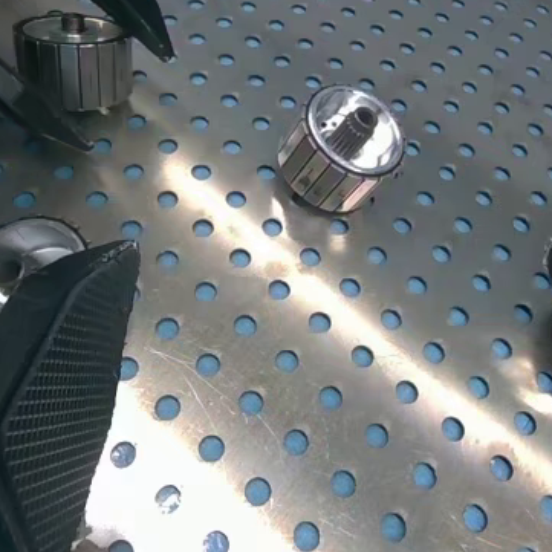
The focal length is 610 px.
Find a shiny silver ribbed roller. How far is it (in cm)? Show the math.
Position in the image: (344, 146)
Edges: (295, 192), (383, 104)
Size in the image = √((383 − 295)² + (192 − 104)²) = 124 px
Actual size ≈ 4.5 cm
Depth = focal length × actual size / size in the image = 610 × 4.5 / 124 = 22.1 cm
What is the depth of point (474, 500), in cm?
18.4
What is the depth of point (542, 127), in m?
0.281
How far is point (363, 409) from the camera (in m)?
0.193
